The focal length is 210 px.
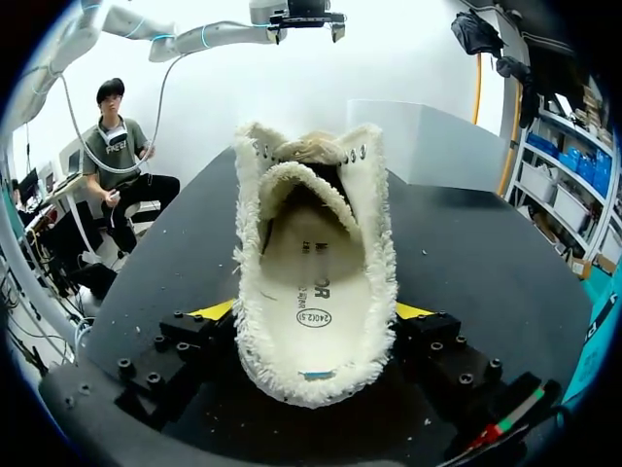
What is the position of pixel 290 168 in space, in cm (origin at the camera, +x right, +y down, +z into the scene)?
(-1.2, -3.4, 10.6)

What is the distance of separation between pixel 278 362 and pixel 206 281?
3.93 inches

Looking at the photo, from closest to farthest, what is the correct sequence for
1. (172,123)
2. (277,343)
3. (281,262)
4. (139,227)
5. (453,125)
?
(277,343)
(281,262)
(453,125)
(172,123)
(139,227)

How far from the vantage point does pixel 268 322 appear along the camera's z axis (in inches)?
3.56

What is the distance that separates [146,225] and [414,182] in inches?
82.14

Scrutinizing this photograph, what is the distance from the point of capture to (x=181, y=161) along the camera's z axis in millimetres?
1334

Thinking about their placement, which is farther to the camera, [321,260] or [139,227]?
[139,227]

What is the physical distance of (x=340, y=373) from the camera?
0.063m

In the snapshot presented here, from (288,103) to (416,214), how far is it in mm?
1306

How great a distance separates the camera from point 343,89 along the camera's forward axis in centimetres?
115.0

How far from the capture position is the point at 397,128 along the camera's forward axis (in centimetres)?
32.1

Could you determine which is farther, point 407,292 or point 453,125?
point 453,125

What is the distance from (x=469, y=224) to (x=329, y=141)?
8.69 inches

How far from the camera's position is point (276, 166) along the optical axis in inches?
4.15

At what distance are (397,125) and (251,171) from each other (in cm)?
33.7

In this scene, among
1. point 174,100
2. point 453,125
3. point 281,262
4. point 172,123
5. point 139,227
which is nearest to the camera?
point 281,262

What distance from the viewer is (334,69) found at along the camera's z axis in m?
1.055

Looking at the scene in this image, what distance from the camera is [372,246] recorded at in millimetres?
100

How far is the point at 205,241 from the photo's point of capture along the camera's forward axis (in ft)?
0.581

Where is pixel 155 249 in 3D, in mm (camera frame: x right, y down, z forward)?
(-160, 18, 163)

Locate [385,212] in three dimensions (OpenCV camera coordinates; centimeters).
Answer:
(3.7, -1.0, 10.0)

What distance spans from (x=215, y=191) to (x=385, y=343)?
287 mm

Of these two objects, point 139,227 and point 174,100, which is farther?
point 139,227
